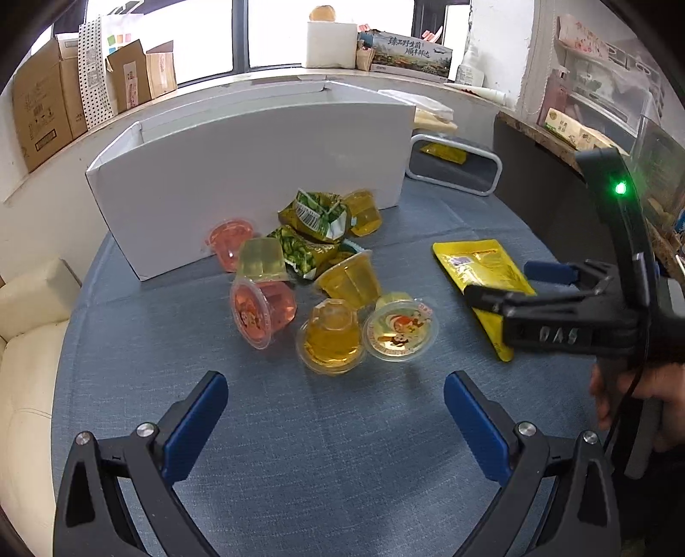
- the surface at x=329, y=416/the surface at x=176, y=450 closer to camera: The surface at x=176, y=450.
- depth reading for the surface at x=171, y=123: 245 millimeters.
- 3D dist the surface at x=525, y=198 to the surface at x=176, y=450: 1117 millimeters.
